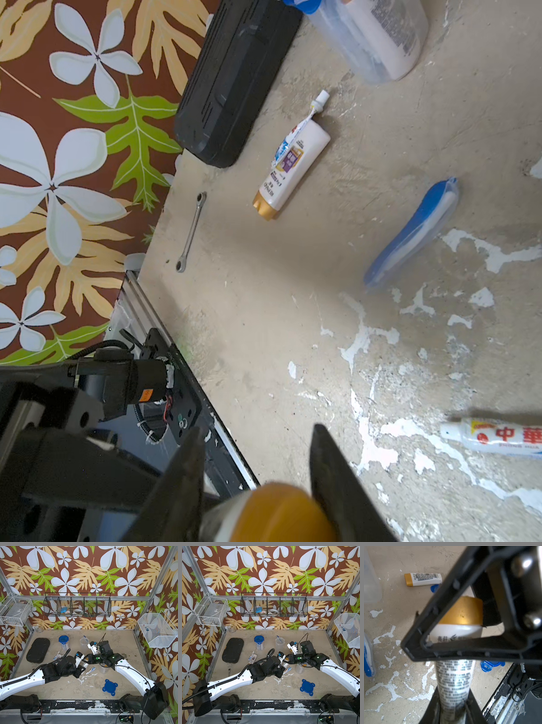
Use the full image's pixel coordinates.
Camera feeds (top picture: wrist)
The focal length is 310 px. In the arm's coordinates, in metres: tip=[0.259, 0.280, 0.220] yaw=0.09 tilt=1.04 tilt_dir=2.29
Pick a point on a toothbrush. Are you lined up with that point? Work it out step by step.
Toothbrush: at (414, 229)
Where the gripper would land if it went straight down: (446, 404)
Offset right in the image ~ 0.002 m
Offset up in the image ~ 0.131 m
Image right, in the arm's axes = (cos(yaw), sin(yaw)) = (cos(0.09), sin(0.09)) = (0.996, 0.090)
Image up, in the arm's axes = (-sin(yaw), cos(yaw)) = (-0.090, 0.996)
Move = offset right * image right + offset up * image up = 0.002 * (0.996, 0.090) + 0.131 * (-0.090, 0.996) = (-0.010, 0.131) m
New position = tip + move = (0.259, 0.280) + (-0.010, 0.131) = (0.249, 0.411) m
Length of the move = sqrt((-0.010)**2 + 0.131**2) = 0.131 m
Lined up (within 0.02 m)? 0.131 >= 0.02, so no
